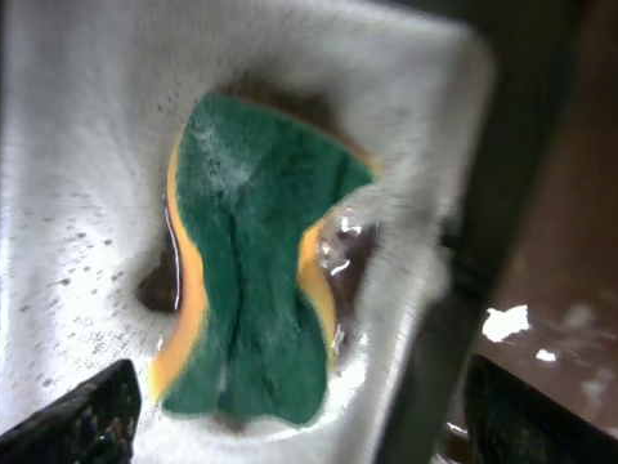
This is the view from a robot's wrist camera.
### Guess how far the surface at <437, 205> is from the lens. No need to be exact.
Around 0.18 m.

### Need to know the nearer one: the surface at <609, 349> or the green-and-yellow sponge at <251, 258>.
The green-and-yellow sponge at <251, 258>.

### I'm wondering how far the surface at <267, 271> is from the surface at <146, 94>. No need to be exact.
Around 0.07 m.

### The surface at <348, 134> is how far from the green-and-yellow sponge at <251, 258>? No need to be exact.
Around 0.06 m.

